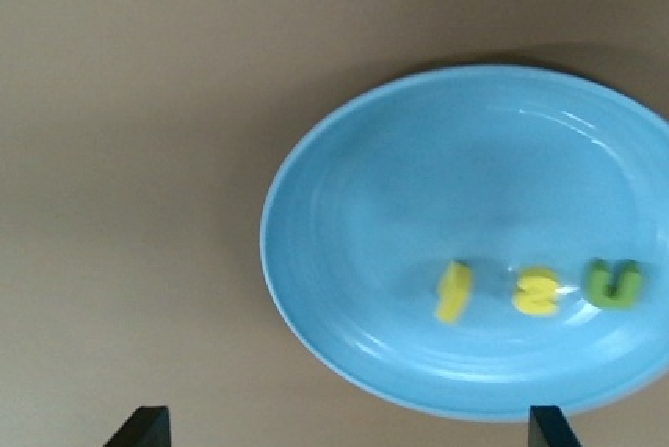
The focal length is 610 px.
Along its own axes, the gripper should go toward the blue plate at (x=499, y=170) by 0.06 m right and 0.06 m up.
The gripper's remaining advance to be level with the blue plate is 0.10 m.
